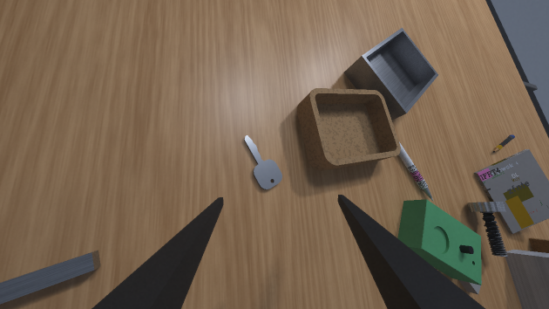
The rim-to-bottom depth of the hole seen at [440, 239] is 0.3 cm.
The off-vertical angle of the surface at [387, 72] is 90 degrees.
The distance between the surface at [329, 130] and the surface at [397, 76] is 18.4 cm.
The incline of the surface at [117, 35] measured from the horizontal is 0 degrees.
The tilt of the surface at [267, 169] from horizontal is 0 degrees.
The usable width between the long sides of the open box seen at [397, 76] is 8.4 cm.
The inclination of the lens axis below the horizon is 64 degrees.
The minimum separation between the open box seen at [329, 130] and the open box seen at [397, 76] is 0.9 cm.
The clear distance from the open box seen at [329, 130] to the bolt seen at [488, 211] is 16.3 cm.
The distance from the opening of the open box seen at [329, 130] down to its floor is 2.5 cm.
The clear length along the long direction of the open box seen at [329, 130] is 10.0 cm.
